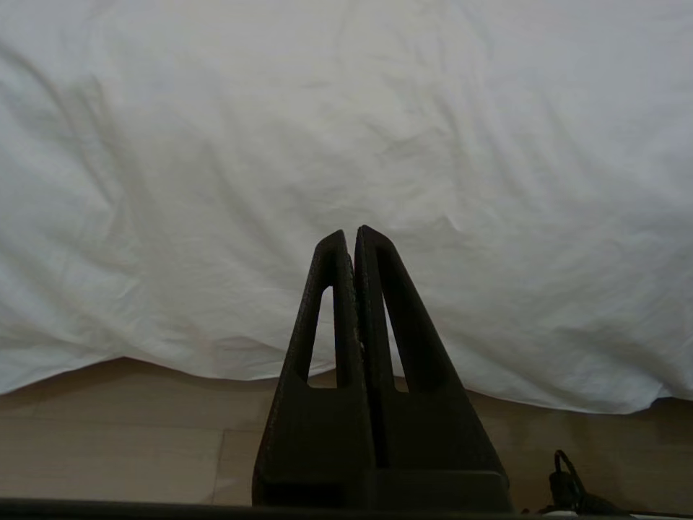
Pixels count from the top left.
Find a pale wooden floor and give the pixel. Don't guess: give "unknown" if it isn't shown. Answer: column 27, row 447
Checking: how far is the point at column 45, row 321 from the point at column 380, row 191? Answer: 37.8 centimetres.
